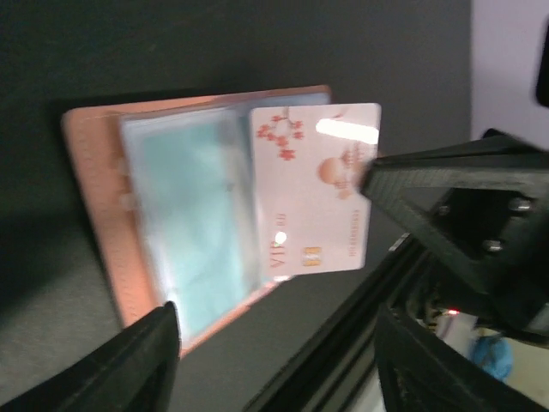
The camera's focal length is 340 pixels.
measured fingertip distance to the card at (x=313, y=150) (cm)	8
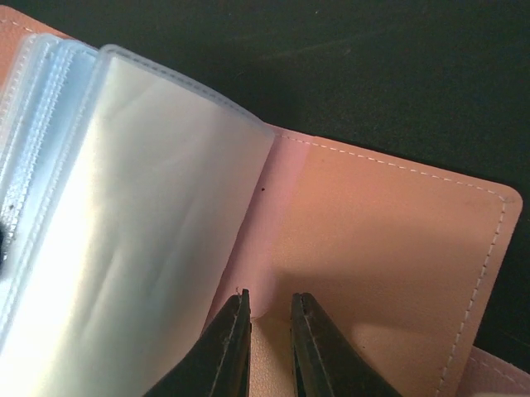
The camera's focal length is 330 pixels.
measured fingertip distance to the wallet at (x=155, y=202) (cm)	5
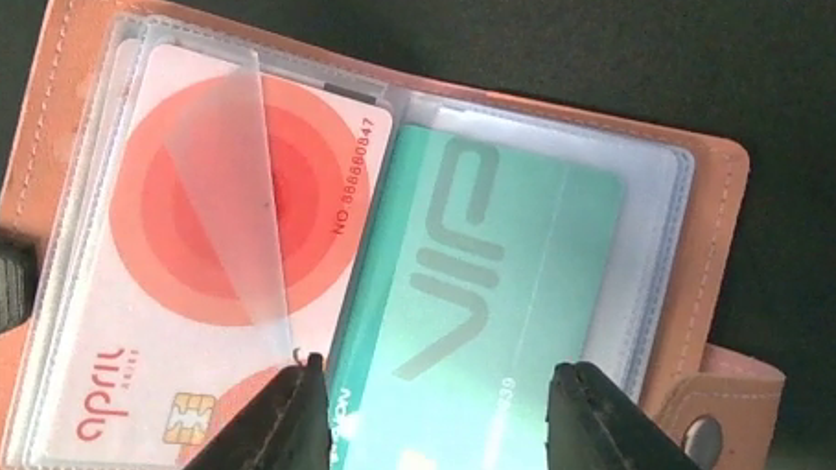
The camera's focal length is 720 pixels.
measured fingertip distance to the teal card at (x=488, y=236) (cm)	7
